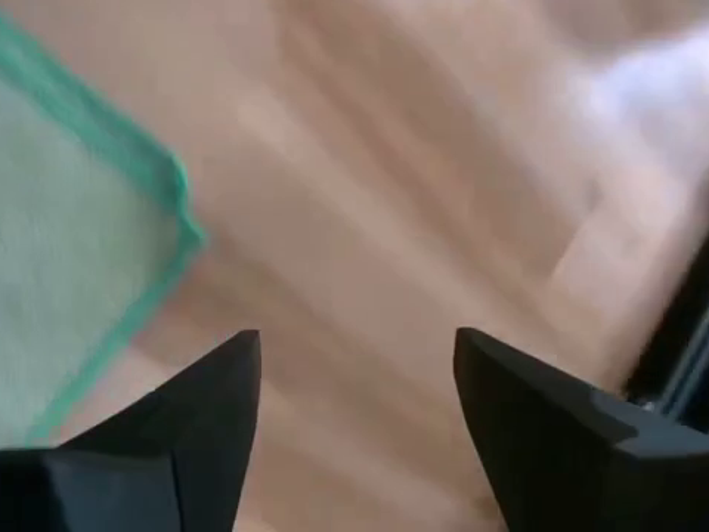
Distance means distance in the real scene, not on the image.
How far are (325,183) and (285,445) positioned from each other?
0.110 meters

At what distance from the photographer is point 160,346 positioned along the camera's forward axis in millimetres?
169

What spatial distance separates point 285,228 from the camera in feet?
0.620

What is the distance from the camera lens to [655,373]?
0.297 meters

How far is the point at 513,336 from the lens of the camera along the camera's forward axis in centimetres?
25.7

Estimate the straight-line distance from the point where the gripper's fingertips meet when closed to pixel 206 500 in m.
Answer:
0.050

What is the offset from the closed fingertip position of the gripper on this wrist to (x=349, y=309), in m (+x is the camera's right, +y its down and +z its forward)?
(-0.005, 0.000, 0.097)

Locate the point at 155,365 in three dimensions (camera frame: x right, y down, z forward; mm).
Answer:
(-73, 36, 169)

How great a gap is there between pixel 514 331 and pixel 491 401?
0.583ft

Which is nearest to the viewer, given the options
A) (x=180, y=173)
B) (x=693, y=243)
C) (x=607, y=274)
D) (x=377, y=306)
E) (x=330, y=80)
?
(x=180, y=173)

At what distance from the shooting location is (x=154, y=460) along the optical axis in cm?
5.2

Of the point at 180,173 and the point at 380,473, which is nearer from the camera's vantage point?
the point at 180,173

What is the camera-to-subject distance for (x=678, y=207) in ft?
1.032

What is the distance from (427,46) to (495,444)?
0.178 m

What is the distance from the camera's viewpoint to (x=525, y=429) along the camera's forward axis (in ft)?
0.258

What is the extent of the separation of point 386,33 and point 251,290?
12.0 cm

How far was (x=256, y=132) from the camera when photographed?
179 mm

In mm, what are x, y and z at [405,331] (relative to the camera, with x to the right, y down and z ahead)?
(23, 30, 223)

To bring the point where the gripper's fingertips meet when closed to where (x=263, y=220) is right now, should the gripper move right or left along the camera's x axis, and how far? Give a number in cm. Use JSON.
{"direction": "left", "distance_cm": 3.7}

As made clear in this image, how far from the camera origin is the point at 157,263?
166 mm

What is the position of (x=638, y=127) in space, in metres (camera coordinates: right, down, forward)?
(0.163, -0.080, 0.288)

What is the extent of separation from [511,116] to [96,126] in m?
0.186

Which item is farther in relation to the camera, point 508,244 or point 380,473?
point 508,244

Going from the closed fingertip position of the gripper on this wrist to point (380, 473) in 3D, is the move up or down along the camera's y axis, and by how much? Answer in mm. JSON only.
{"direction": "down", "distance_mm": 78}

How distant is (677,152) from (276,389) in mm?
281

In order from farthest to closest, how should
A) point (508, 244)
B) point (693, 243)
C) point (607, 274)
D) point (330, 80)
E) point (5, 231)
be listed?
point (693, 243), point (607, 274), point (508, 244), point (330, 80), point (5, 231)

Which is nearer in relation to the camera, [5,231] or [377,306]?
[5,231]
